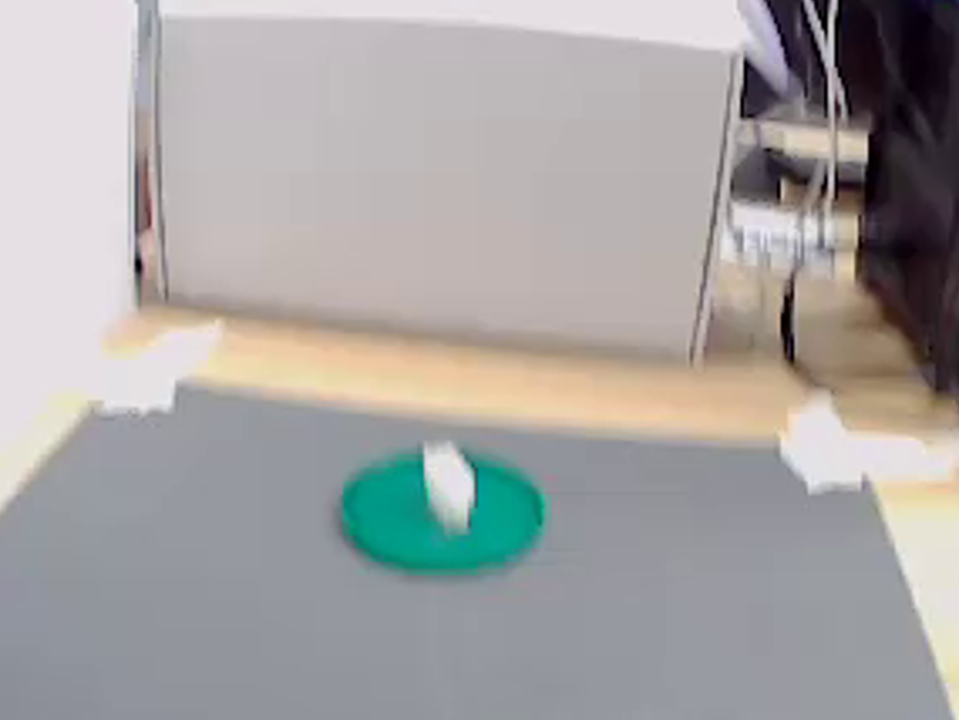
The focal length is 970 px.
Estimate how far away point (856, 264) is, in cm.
71.5
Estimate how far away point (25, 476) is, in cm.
36.9
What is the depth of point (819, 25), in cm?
61.3
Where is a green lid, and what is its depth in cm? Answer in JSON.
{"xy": [392, 526], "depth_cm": 37.2}
